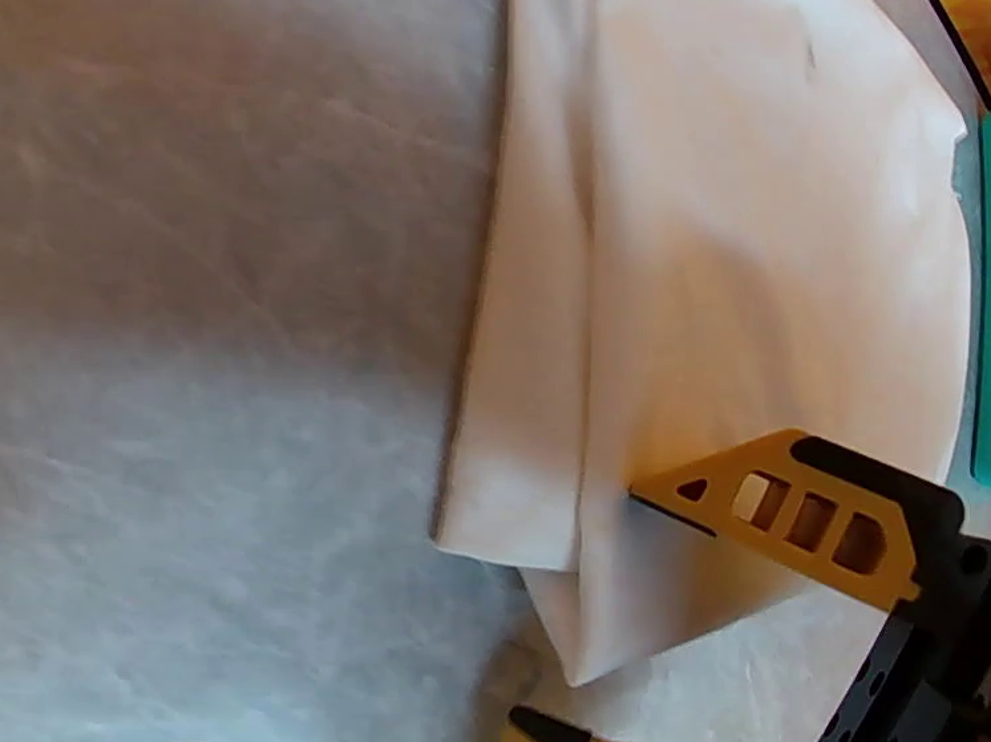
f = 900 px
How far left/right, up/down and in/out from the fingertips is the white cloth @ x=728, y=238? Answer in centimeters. right 10.4 cm, then up 0.1 cm, then forward 14.3 cm
